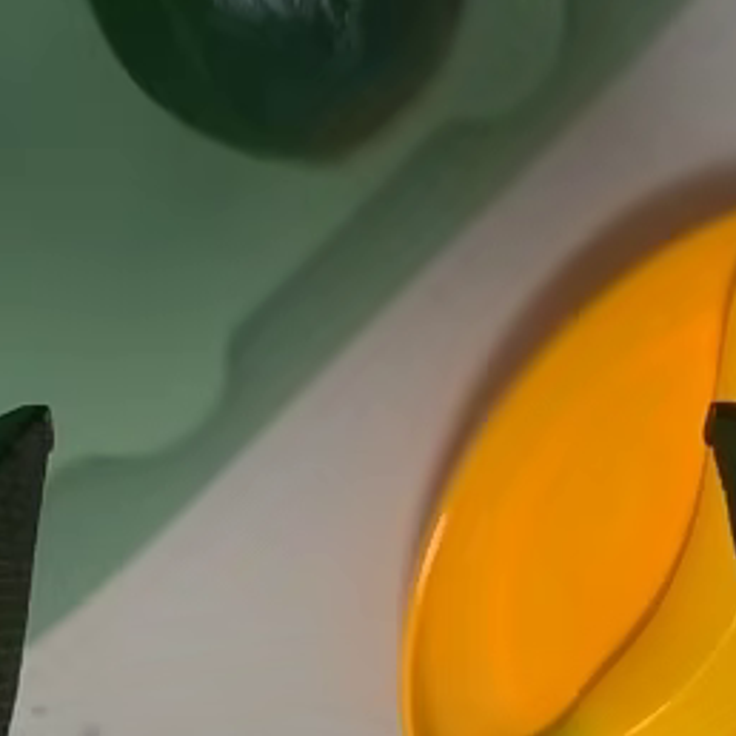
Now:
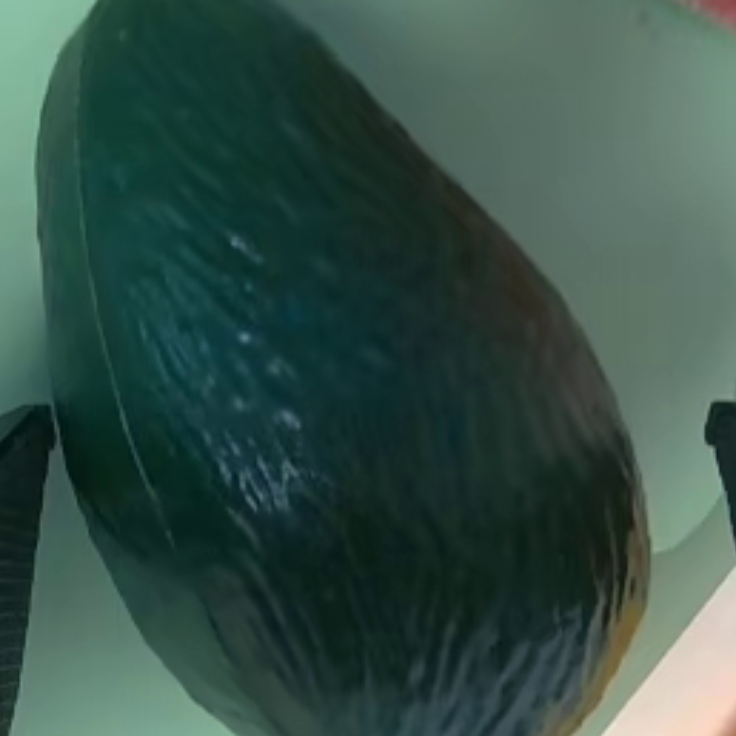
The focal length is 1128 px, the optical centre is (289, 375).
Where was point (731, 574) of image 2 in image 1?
[557, 156]
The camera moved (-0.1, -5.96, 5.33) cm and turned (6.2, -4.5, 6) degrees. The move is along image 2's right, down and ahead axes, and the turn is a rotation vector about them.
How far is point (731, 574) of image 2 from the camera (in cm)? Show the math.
In image 1: (557, 156)
Lens distortion: small
With the camera's turn undone = (557, 156) rotated by (-6.2, 4.5, -6) degrees = (629, 246)
Shift in y = 246 - 574 = -328 px
Pixels from centre = 246 - 375 = -129 px
Depth = (focal length × move down - pixels from centre × move ahead) / shift = (1128 × (-5.96) - (-129) × 5.33) / (-328) = (-6722.88 - (-687.57)) / (-328) = -6035.31 / (-328) = 18.4 cm
